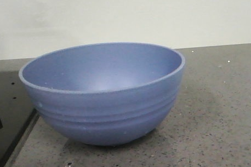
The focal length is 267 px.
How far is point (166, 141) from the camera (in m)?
0.262
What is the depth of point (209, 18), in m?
0.574
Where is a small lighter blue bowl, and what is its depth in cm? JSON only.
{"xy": [102, 91], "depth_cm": 19.1}
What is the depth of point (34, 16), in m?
0.524
